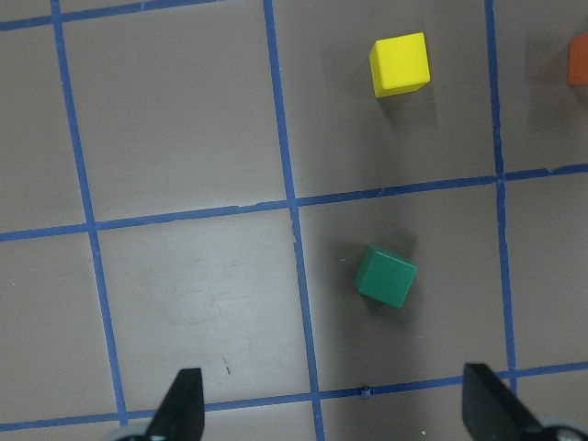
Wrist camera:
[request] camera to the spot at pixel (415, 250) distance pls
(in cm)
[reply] 49.7
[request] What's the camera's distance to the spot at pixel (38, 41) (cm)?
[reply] 47.8
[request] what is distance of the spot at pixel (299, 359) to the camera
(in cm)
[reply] 51.3
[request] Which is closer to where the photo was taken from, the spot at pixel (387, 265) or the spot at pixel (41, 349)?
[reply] spot at pixel (387, 265)
